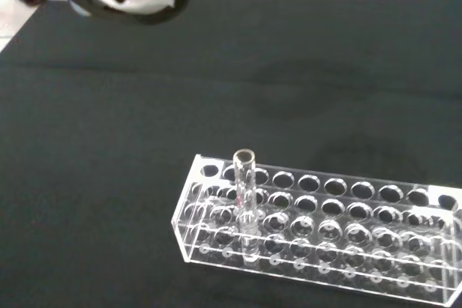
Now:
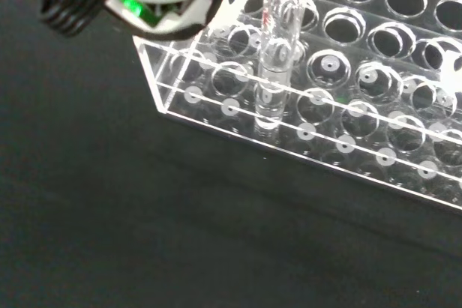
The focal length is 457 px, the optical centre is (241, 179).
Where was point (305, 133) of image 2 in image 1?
[274, 261]
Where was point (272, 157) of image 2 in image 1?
[258, 279]
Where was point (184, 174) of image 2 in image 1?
[205, 297]
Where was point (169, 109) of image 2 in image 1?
[191, 258]
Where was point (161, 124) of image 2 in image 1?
[187, 269]
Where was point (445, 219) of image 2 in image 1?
[368, 301]
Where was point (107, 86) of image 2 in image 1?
[152, 251]
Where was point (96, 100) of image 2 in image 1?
[146, 260]
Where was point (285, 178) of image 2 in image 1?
[267, 290]
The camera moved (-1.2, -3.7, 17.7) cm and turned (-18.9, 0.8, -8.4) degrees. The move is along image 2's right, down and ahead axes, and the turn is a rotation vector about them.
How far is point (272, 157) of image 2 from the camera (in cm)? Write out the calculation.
In image 1: (258, 279)
Lens distortion: small
Corrected for the turn = (258, 279) rotated by (18.9, -0.8, 8.4) degrees = (248, 128)
Parallax in y = 128 − 157 = -29 px
Pixels from centre = 128 − 179 = -51 px
Depth = (focal length × move down − pixels from centre × move ahead) / parallax = (457 × (-3.7) − (-51) × 17.7) / (-29) = (-1690.9 − (-902.7)) / (-29) = -788.2 / (-29) = 27.2 cm
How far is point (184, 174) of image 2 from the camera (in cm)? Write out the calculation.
In image 1: (205, 297)
Lens distortion: small
Corrected for the turn = (205, 297) rotated by (18.9, -0.8, 8.4) degrees = (194, 137)
Parallax in y = 137 − 174 = -37 px
Pixels from centre = 137 − 179 = -42 px
Depth = (focal length × move down − pixels from centre × move ahead) / parallax = (457 × (-3.7) − (-42) × 17.7) / (-37) = (-1690.9 − (-743.4)) / (-37) = -947.5 / (-37) = 25.6 cm
